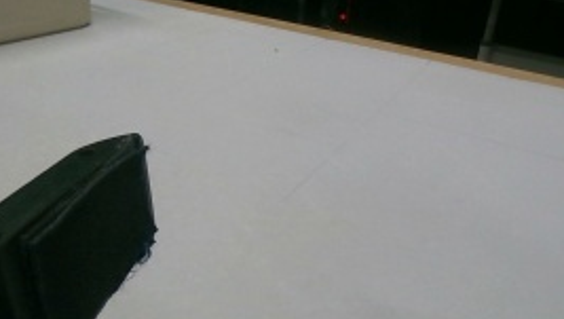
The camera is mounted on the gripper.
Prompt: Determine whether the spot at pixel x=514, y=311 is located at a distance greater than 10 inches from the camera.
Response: no

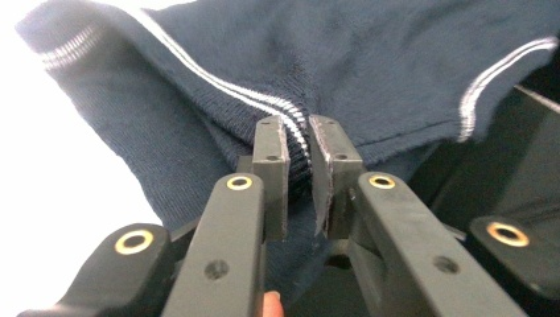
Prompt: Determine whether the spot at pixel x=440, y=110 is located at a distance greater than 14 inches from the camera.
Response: no

